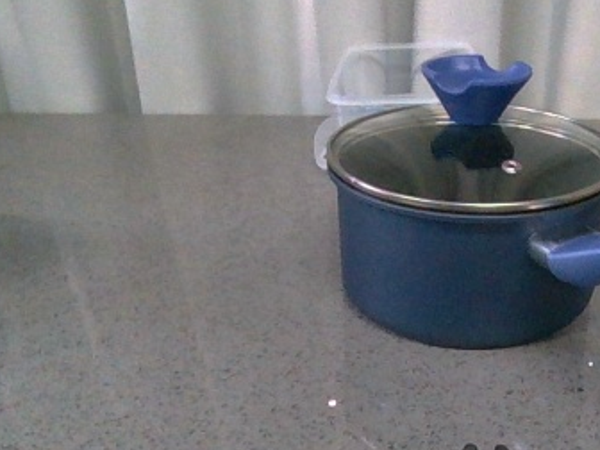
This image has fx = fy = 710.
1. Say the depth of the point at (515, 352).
37.7 cm
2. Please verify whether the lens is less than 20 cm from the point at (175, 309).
No
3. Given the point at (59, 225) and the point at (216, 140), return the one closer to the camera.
The point at (59, 225)
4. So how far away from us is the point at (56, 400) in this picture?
37.5 cm
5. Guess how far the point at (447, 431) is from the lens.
32.5 cm
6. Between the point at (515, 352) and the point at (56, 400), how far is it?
24.2 cm
